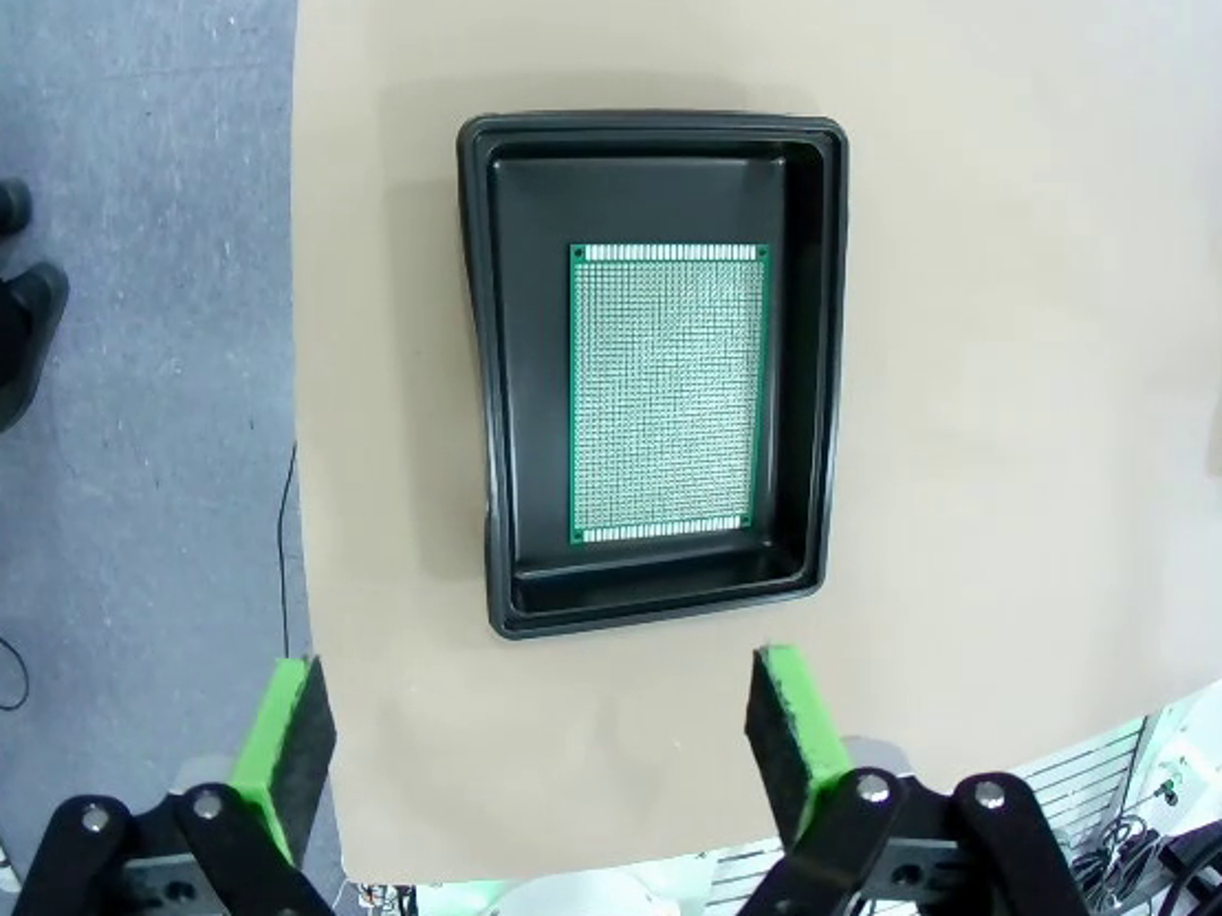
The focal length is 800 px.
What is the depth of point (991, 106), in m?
0.300
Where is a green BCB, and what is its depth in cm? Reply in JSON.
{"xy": [666, 390], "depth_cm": 30.7}
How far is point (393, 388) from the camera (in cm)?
29.0
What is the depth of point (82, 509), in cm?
110.7
